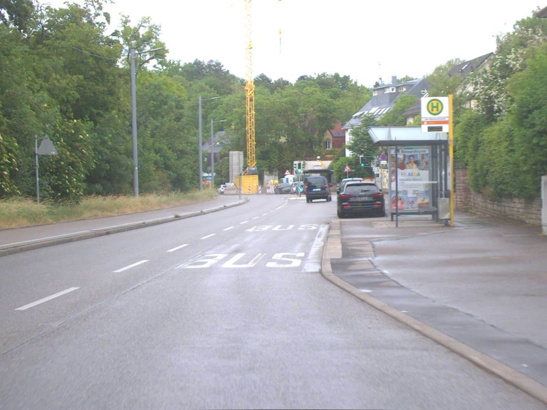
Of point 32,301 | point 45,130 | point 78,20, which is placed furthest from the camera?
point 78,20

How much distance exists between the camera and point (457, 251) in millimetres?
20470

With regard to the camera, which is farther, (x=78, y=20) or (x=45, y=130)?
(x=78, y=20)

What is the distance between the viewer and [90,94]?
64.9 meters

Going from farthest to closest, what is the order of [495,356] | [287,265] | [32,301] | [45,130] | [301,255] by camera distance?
[45,130], [301,255], [287,265], [32,301], [495,356]

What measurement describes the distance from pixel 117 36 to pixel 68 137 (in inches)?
1134

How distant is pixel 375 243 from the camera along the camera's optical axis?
75.4ft

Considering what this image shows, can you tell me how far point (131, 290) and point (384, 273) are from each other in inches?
156

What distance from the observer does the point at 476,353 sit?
9883 mm

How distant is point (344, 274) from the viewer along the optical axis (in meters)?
17.7

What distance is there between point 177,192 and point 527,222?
4657 centimetres

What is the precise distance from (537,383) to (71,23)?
6455cm

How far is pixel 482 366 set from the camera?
9.25 metres

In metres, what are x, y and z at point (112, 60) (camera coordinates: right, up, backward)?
(-8.96, 7.99, -65.51)

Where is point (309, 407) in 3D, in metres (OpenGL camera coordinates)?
(0.24, -1.36, -7.88)

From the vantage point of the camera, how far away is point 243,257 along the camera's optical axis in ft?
73.4

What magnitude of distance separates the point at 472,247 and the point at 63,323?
34.8 ft

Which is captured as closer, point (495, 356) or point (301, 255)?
point (495, 356)

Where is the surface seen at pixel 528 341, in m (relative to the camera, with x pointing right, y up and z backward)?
(2.27, -1.21, -10.42)

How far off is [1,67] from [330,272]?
91.6 ft

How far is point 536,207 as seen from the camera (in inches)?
1205

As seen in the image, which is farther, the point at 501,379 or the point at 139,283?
the point at 139,283

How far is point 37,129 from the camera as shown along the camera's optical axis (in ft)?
148
